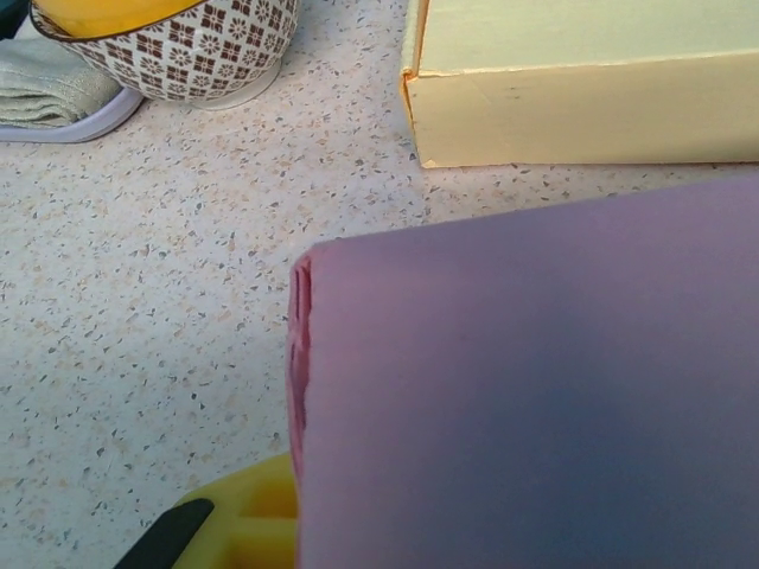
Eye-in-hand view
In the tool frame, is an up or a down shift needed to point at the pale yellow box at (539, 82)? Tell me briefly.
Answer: It's up.
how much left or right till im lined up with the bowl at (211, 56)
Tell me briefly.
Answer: Roughly 0.069 m left for the bowl at (211, 56).
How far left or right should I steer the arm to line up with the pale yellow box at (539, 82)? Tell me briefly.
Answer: For the pale yellow box: 0.047 m right.
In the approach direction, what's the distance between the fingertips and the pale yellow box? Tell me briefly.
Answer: Something like 0.089 m.
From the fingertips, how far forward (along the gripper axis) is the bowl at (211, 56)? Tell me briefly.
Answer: Around 0.130 m forward.
